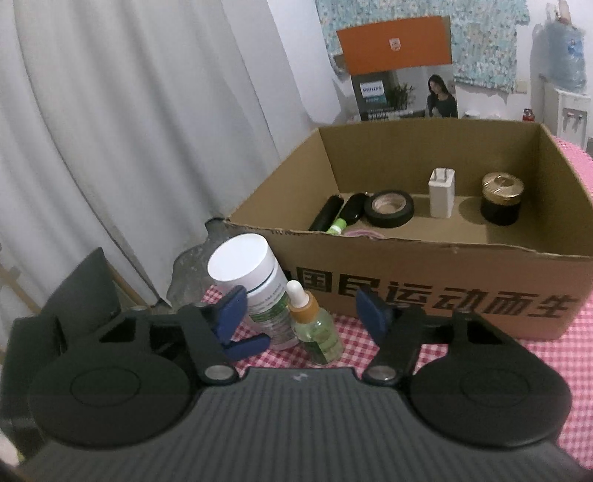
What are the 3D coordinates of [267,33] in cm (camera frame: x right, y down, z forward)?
(-17.7, -101.1, 117.2)

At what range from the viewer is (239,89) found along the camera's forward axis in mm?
1311

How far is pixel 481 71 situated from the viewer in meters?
1.201

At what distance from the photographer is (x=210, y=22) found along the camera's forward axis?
107.1 cm

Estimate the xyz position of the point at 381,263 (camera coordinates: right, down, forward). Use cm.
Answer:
(5.2, 2.3, 17.5)

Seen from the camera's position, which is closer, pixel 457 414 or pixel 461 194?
pixel 457 414

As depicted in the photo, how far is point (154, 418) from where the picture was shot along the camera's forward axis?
3.9 centimetres

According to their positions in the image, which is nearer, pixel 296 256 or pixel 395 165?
pixel 296 256

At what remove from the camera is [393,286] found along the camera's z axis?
186 mm

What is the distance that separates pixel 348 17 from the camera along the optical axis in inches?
54.80

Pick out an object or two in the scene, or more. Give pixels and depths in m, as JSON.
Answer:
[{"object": "box", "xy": [445, 267], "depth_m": 0.151}, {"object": "black pot", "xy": [502, 198], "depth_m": 0.250}, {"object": "white rectangular block", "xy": [441, 193], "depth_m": 0.292}, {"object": "jar", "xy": [256, 282], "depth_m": 0.186}, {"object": "bottle", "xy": [315, 326], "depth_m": 0.186}]

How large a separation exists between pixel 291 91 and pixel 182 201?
2.644ft

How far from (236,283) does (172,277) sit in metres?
1.137

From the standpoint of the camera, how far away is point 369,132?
1.110 feet

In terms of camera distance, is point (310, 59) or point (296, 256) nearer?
point (296, 256)

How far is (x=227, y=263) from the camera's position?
0.645 feet

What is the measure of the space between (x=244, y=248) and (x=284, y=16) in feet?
4.963

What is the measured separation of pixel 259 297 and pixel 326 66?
1.782 m
